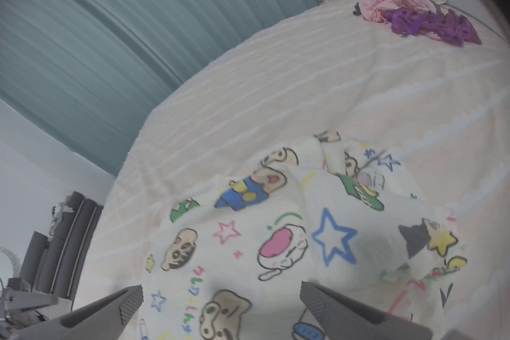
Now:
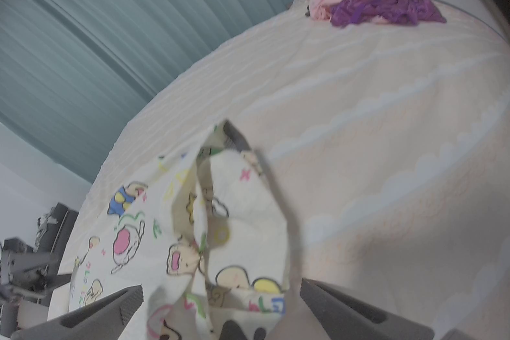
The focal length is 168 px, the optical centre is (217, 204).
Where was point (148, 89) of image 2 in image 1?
[173, 75]
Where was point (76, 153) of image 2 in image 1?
[93, 141]
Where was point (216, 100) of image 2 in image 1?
[301, 86]
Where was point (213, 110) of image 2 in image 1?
[305, 97]
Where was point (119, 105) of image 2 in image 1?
[141, 91]
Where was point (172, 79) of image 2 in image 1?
[198, 66]
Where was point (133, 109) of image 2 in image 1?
[156, 97]
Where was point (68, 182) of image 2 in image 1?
[85, 170]
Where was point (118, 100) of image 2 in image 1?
[141, 87]
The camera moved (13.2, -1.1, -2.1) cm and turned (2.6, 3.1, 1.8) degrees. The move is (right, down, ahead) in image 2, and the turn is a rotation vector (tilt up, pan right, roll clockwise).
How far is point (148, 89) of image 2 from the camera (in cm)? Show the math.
In image 1: (173, 75)
Lens distortion: too large to triangulate
Depth by eye: about 124.2 cm
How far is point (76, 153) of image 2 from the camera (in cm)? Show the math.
In image 1: (93, 141)
Lens distortion: too large to triangulate
Depth by eye: about 160.8 cm
